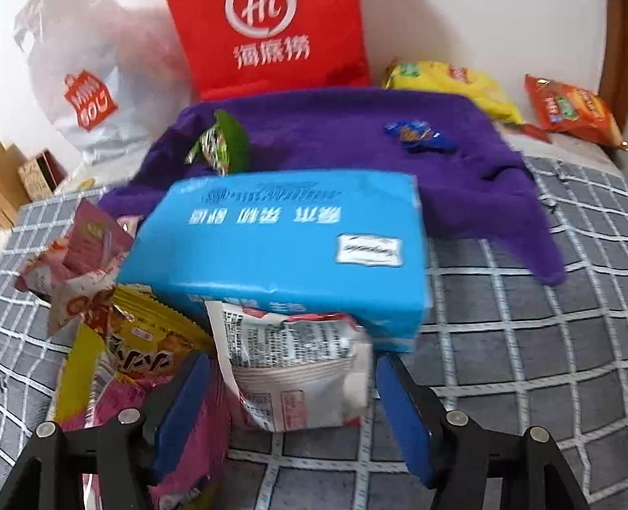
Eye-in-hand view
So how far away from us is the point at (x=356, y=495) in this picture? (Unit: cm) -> 10.3 centimetres
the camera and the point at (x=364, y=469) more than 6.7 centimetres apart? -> yes
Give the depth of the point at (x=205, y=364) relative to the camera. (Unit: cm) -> 9.9 centimetres
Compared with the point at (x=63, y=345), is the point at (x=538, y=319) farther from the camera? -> no
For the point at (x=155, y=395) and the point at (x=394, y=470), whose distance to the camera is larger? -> the point at (x=394, y=470)
